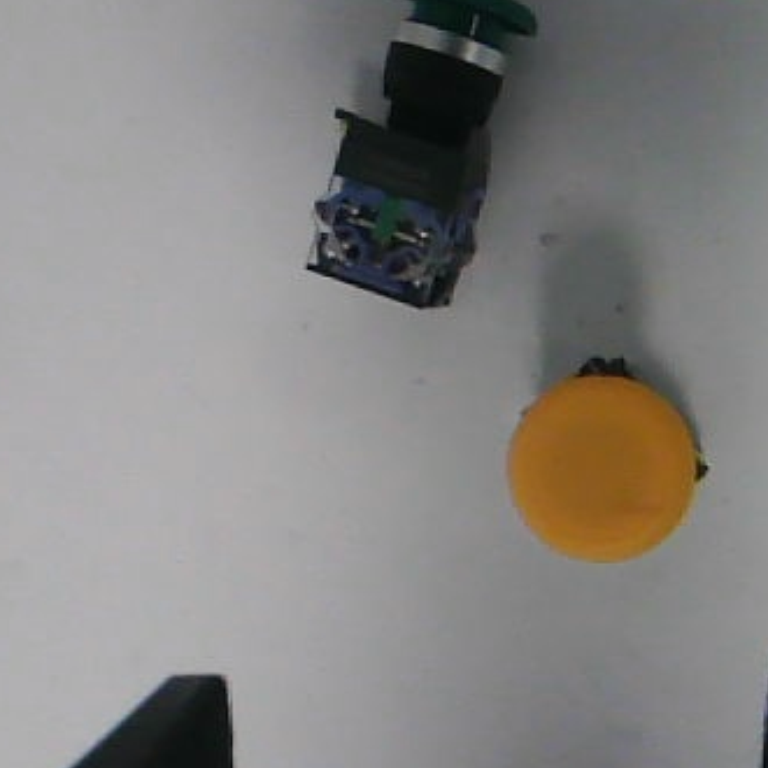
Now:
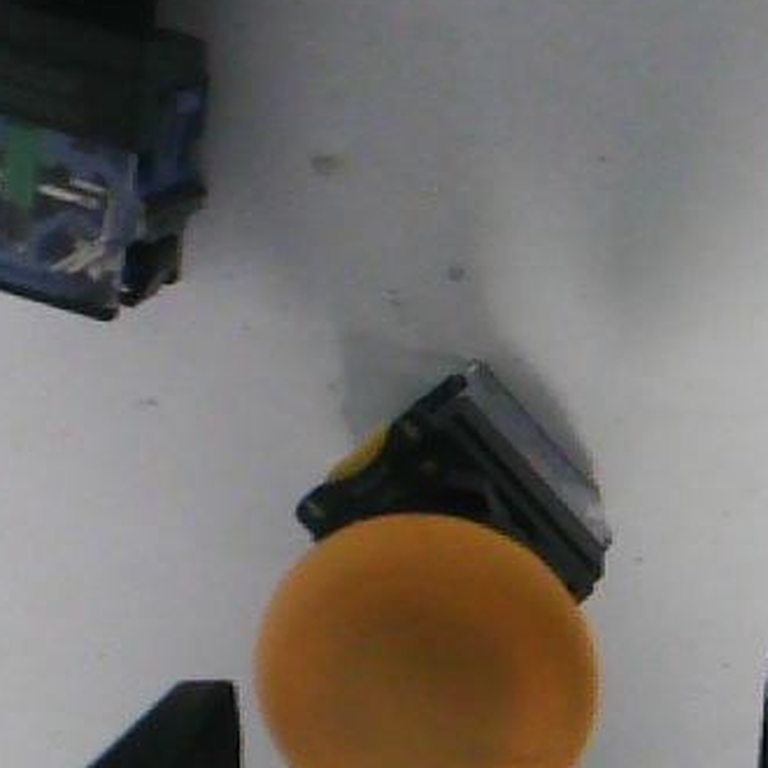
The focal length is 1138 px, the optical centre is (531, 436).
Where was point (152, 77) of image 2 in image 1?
[462, 176]
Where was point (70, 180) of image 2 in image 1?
[413, 229]
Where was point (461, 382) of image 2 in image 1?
[621, 359]
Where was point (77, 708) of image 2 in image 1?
[351, 583]
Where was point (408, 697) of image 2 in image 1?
[591, 470]
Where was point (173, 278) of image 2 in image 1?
[448, 301]
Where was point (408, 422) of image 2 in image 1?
[592, 363]
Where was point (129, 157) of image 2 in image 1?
[448, 217]
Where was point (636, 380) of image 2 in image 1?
[730, 380]
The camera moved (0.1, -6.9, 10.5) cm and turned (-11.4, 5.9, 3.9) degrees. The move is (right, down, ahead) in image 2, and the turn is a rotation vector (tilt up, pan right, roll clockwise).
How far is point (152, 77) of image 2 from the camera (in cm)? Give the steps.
In image 1: (462, 176)
Lens distortion: small
Corrected for the turn = (462, 176) rotated by (11.4, -5.9, -3.9) degrees = (307, -72)
Disparity in x = 307 - 152 = 155 px
Pixels from centre = 307 - 531 = -224 px
Depth = (focal length * move right - pixels from centre * move ahead) / disparity = (1138 * 0.1 - (-224) * 10.5) / 155 = (113.8 - (-2352)) / 155 = 2465.8 / 155 = 15.9 cm
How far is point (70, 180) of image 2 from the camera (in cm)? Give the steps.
In image 1: (413, 229)
Lens distortion: small
Corrected for the turn = (413, 229) rotated by (11.4, -5.9, -3.9) degrees = (259, -9)
Disparity in x = 259 - 70 = 189 px
Pixels from centre = 259 - 531 = -272 px
Depth = (focal length * move right - pixels from centre * move ahead) / disparity = (1138 * 0.1 - (-272) * 10.5) / 189 = (113.8 - (-2856)) / 189 = 2969.8 / 189 = 15.7 cm
